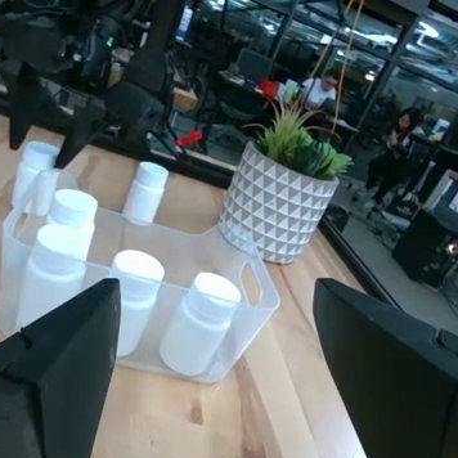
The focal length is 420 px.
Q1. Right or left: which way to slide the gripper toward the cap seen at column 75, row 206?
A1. left

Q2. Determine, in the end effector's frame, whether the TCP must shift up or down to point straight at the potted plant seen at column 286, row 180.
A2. down

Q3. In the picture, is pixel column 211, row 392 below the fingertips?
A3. yes

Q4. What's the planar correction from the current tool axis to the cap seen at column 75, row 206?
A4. 3.4 inches left, 1.1 inches down

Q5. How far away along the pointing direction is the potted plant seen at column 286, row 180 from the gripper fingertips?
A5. approximately 15.8 inches

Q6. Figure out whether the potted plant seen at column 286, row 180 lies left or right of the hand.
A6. right

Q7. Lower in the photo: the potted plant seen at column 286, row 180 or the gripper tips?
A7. the gripper tips

